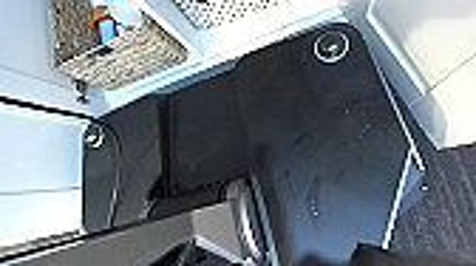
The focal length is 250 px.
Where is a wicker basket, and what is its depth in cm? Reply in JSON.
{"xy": [145, 52], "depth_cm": 65.4}
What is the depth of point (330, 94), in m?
0.402
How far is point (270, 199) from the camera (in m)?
0.393
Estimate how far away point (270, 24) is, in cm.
67.1
